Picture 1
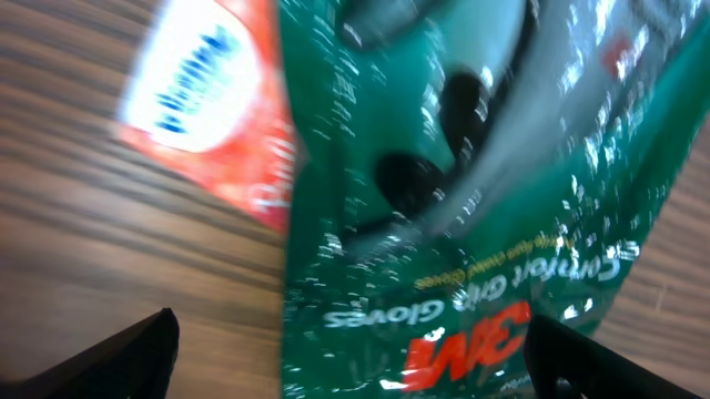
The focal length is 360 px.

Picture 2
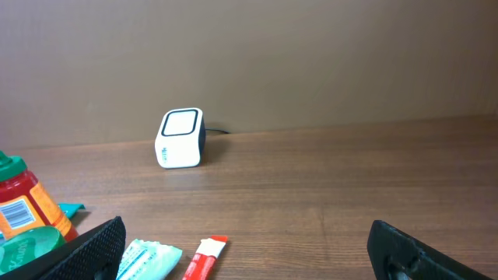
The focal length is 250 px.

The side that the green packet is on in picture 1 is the right.
